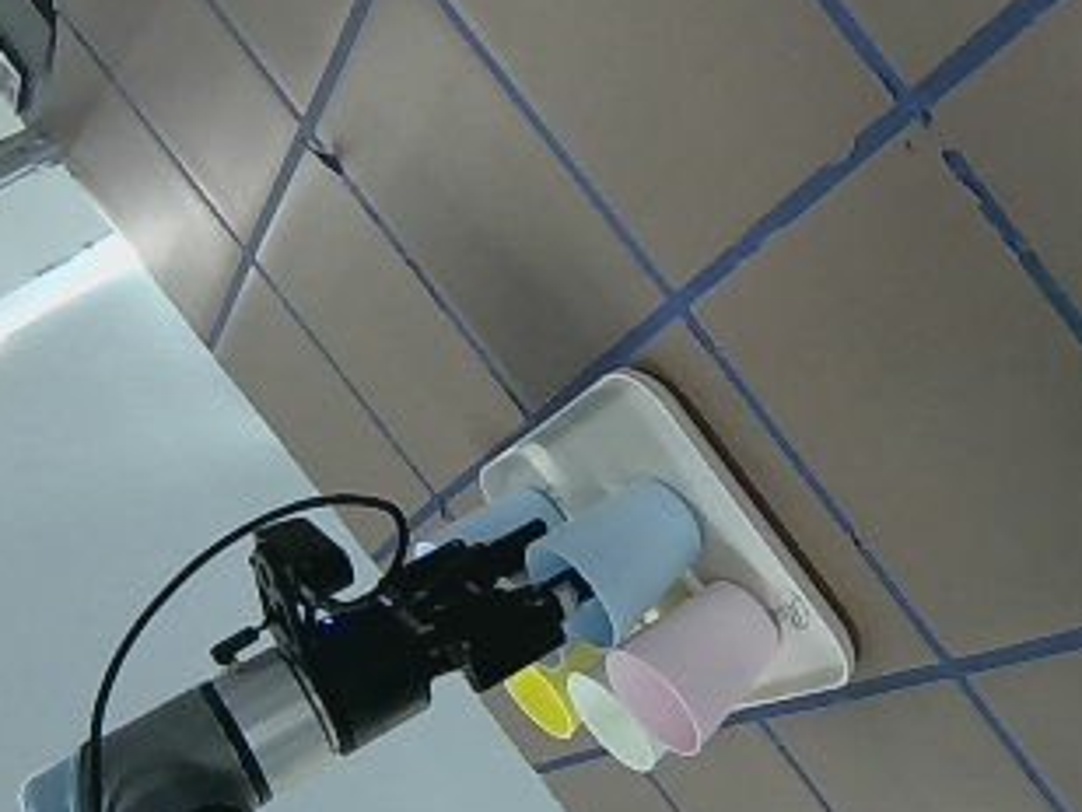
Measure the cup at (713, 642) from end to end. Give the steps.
Physical size: about 9.6 cm
Endpoints: (638, 717), (755, 601)
Size in the image = sqrt((755 - 638)^2 + (717 - 601)^2) = 165 px
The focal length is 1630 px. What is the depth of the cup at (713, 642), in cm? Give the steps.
Depth = focal length * physical size / size in the image = 1630 * 9.6 / 165 = 94.8 cm
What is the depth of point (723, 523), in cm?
93.8
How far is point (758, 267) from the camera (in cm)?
77.4
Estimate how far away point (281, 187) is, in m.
1.131
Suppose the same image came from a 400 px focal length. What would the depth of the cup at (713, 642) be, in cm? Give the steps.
Depth = focal length * physical size / size in the image = 400 * 9.6 / 165 = 23.3 cm
